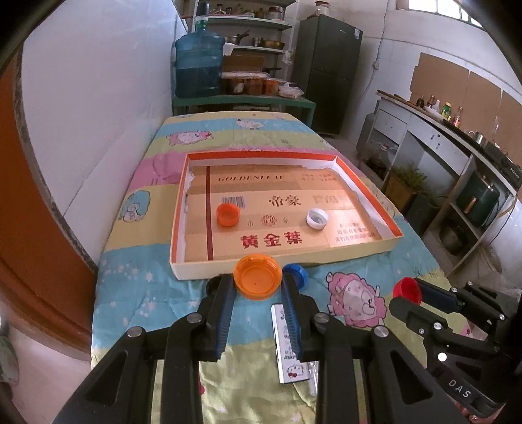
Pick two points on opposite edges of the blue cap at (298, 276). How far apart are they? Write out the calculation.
Real size ≈ 2.9 cm
Endpoints: (287, 264), (306, 284)
Size in pixels = √((306 − 287)² + (284 − 264)²) = 28 px
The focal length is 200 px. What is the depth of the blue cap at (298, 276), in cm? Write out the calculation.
Depth = focal length × real size / size in pixels = 200 × 2.9 / 28 = 20.7 cm
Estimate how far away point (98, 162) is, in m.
0.21
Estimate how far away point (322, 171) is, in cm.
38.3
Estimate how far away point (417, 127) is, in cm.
85.6
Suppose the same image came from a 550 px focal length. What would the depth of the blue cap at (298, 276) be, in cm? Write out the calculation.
Depth = focal length × real size / size in pixels = 550 × 2.9 / 28 = 57.0 cm
